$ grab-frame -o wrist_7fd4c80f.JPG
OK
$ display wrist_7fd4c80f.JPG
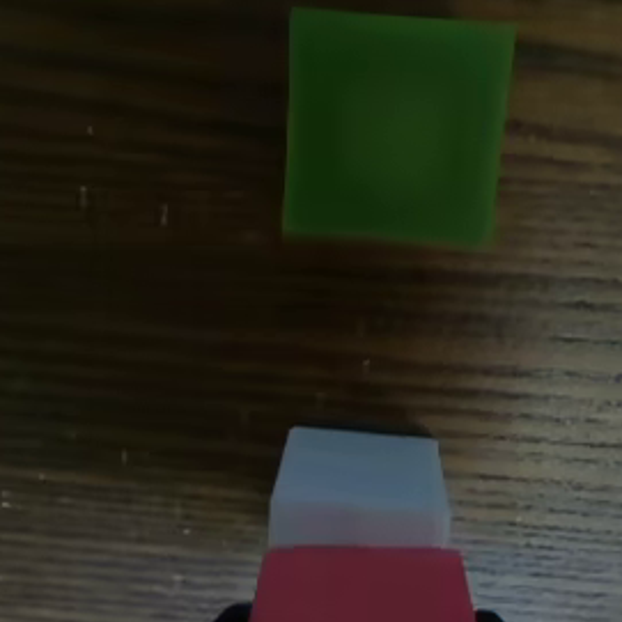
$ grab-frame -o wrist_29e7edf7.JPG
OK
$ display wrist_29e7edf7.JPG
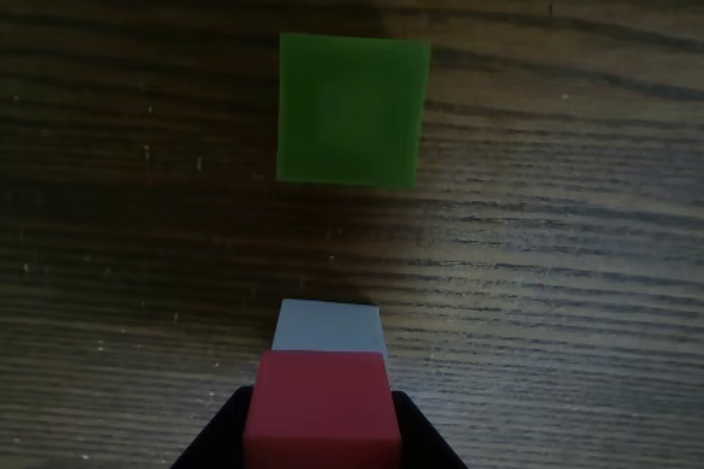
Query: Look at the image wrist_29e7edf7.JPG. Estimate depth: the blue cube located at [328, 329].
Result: The blue cube located at [328, 329] sits about 10.9 cm away.
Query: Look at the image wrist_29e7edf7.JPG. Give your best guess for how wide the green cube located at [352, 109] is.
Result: Roughly 2.6 cm.
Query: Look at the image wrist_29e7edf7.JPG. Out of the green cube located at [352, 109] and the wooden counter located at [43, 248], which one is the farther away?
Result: The more distant is the wooden counter.
